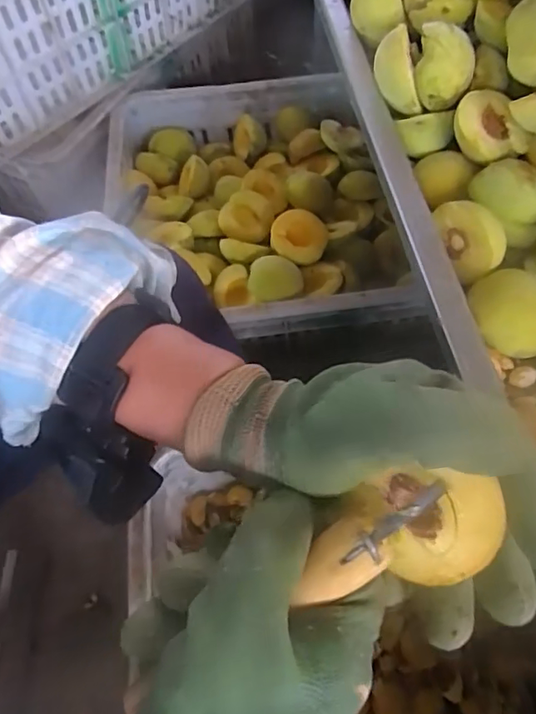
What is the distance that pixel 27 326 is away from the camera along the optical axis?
248mm

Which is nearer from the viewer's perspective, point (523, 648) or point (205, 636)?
point (205, 636)

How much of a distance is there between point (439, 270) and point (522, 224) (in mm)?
79

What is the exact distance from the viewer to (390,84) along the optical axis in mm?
386

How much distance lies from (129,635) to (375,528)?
0.325ft

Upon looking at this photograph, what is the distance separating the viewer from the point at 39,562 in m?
0.68

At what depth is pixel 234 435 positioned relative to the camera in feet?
0.76

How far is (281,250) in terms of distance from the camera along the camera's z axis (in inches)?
21.93

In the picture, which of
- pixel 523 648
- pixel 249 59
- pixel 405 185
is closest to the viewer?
pixel 405 185

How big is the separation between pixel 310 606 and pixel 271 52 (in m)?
1.17

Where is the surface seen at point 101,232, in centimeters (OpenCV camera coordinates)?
(-8.6, -6.5, 28.4)

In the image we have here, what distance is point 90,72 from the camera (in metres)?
0.66

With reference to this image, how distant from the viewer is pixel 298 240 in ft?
1.83

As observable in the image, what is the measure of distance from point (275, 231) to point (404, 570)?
396mm

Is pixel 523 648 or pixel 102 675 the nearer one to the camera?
pixel 523 648

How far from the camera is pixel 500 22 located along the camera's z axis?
379 millimetres

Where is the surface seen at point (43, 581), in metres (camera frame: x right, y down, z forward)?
(-0.268, 0.269, 0.678)

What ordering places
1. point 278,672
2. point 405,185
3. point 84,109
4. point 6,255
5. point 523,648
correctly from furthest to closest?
point 84,109
point 523,648
point 405,185
point 6,255
point 278,672

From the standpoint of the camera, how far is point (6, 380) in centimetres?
25.7

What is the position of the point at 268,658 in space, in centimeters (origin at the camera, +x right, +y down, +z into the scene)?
(0.1, 9.5, 17.6)

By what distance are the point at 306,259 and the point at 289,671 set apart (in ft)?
1.45

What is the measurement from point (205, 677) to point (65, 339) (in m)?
0.15

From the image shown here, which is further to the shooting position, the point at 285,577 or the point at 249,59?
the point at 249,59
